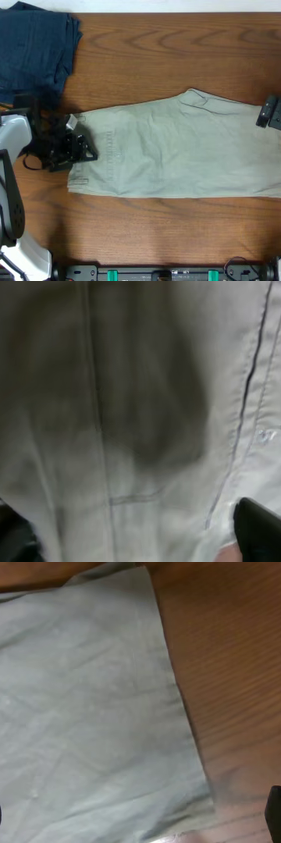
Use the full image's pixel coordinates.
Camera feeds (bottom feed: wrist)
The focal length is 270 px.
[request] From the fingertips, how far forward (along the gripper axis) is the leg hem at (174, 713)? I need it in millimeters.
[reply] Estimated 155 millimeters.
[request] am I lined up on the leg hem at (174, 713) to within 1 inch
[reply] No
